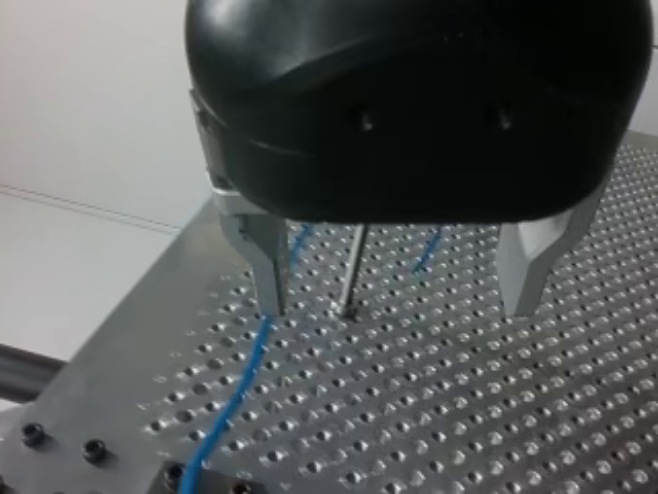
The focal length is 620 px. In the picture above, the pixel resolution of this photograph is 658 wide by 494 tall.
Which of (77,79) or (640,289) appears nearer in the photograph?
(640,289)

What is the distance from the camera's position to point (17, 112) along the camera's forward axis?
153.8 centimetres

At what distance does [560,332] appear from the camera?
430 mm

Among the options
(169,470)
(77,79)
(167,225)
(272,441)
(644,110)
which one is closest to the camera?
(169,470)

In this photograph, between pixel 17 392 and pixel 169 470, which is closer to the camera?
pixel 169 470

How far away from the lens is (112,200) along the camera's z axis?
5.336 ft

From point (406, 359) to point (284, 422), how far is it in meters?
0.092

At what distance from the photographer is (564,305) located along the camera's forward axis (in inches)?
18.02

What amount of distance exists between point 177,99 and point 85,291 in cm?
48.0

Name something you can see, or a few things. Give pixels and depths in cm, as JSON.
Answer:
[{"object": "post", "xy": [350, 270], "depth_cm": 39.6}]

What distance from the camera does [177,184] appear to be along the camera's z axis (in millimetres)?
1560

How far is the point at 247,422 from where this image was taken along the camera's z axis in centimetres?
32.4

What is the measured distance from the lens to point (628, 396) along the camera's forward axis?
0.385 metres

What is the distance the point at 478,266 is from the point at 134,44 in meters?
1.129

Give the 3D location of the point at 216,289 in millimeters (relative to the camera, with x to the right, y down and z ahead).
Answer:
(-74, 28, 413)

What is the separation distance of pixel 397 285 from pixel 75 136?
1.313 meters

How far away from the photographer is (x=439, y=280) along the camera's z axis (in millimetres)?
464

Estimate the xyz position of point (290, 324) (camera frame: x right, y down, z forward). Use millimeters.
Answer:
(-24, 49, 398)
